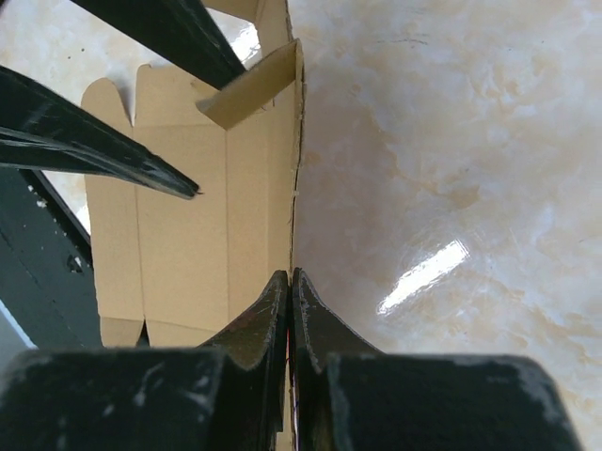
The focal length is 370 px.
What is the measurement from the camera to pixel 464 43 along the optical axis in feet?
0.78

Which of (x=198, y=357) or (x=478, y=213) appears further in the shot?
(x=478, y=213)

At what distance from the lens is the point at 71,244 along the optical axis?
34.9cm

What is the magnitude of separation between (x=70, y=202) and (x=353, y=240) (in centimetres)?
26.6

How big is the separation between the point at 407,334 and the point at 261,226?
0.14 metres

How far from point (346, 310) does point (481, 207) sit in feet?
0.41

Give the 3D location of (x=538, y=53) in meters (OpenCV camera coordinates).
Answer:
(0.149, -0.111, 0.229)

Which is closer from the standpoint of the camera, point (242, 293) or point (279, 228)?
point (279, 228)

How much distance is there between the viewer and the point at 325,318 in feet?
0.31

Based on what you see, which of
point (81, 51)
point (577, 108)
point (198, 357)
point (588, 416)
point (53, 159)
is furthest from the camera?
point (81, 51)

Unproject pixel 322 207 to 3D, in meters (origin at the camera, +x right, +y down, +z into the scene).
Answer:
(0.016, -0.016, 0.282)

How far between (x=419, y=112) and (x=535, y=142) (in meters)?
0.08

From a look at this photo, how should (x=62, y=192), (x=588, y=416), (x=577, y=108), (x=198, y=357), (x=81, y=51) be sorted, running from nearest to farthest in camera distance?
(x=198, y=357) < (x=577, y=108) < (x=588, y=416) < (x=81, y=51) < (x=62, y=192)

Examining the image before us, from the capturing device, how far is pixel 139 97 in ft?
0.98

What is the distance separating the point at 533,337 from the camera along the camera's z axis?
26.0 centimetres

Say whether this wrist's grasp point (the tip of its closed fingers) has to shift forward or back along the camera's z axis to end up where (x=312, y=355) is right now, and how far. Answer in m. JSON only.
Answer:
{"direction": "back", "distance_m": 0.079}

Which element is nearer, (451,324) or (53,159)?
(53,159)

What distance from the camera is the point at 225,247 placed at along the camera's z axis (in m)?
0.30

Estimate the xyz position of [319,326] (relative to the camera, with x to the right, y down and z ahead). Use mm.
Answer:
(4, 24, 90)

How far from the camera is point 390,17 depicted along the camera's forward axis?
9.72 inches

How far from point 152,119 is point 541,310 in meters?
0.33

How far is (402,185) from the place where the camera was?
0.867 ft

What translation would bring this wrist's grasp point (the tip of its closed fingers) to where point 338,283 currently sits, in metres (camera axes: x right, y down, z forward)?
(0.033, 0.023, 0.140)

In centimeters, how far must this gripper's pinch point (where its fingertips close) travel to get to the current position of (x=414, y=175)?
15.2

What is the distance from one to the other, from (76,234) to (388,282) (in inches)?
11.43

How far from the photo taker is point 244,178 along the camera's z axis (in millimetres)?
286

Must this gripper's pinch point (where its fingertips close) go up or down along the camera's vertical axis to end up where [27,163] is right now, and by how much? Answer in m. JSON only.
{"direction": "up", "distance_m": 0.041}
